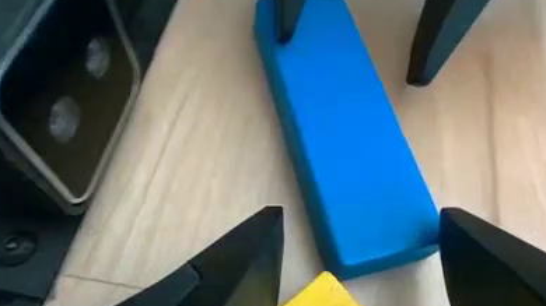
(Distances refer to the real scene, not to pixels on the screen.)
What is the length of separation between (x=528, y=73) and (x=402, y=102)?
0.053 metres

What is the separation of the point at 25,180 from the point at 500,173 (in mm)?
126

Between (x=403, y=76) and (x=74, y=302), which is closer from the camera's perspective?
(x=74, y=302)

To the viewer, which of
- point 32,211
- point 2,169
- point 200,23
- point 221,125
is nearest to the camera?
point 2,169

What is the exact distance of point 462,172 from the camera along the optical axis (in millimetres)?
134

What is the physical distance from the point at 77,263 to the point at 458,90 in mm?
126

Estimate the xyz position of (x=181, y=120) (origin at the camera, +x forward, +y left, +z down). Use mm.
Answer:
(137, 27, -10)

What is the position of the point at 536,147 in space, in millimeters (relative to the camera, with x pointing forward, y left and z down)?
(141, -86, -2)

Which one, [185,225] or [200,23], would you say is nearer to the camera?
[185,225]

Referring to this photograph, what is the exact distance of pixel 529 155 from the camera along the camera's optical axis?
0.457 ft

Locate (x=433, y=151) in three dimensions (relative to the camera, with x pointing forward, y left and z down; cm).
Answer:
(13.7, -5.0, 0.0)

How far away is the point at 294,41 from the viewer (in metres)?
0.139

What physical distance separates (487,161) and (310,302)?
75mm

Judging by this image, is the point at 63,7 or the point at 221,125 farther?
the point at 221,125

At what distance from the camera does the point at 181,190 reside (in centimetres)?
12.6

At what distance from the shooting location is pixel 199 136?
0.135 metres

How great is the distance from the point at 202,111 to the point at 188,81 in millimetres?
12

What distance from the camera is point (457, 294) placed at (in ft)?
0.297

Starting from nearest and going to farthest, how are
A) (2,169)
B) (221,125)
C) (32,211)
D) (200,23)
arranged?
(2,169)
(32,211)
(221,125)
(200,23)

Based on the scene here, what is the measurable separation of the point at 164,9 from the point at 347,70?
0.069 metres

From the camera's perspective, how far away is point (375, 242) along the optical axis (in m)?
0.109

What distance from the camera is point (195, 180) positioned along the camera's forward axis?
0.128 metres

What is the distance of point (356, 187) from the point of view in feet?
0.380
